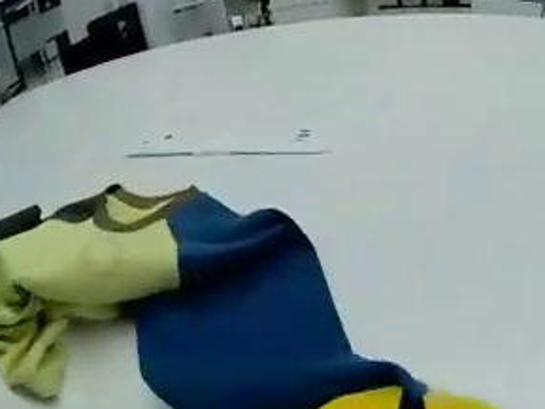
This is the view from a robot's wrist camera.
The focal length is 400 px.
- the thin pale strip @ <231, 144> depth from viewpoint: 44.9 cm
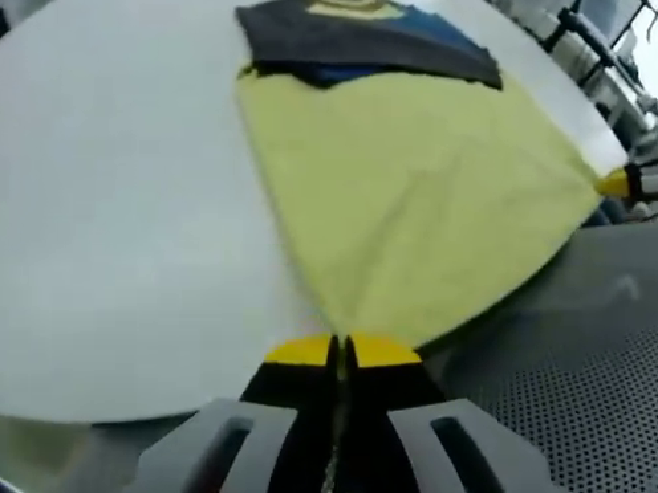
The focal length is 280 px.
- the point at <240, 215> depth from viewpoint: 16.0 cm
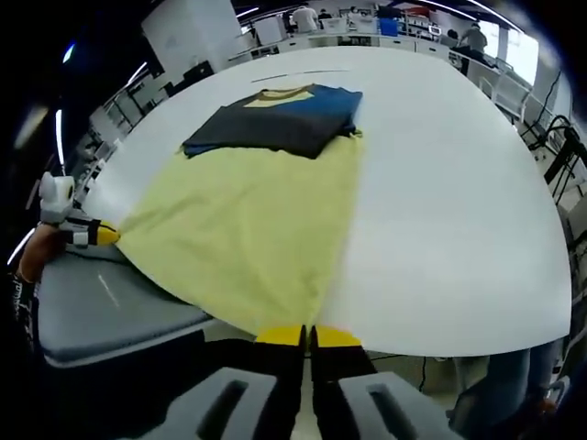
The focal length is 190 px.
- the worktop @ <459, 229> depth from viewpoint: 13.3 cm
